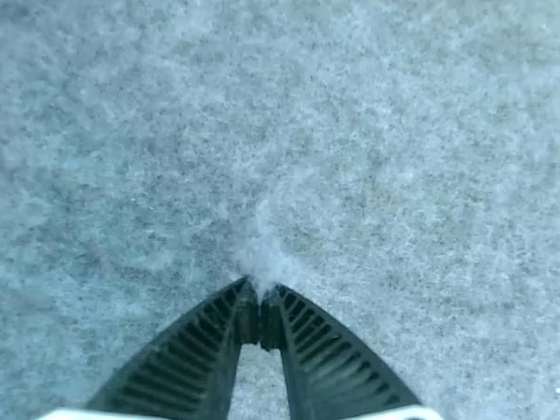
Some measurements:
[INFO] distance from camera to the surface at (x=59, y=357): 0.127 m.
[INFO] range to the surface at (x=364, y=409): 0.079 m.
[INFO] sensor-to-surface at (x=453, y=208) distance: 0.147 m.
[INFO] the surface at (x=438, y=382) depth: 0.137 m.
[INFO] the surface at (x=136, y=337) vs the surface at (x=553, y=122) farther: The surface at (x=553, y=122).
[INFO] the surface at (x=12, y=28) distance to camera: 0.139 m.
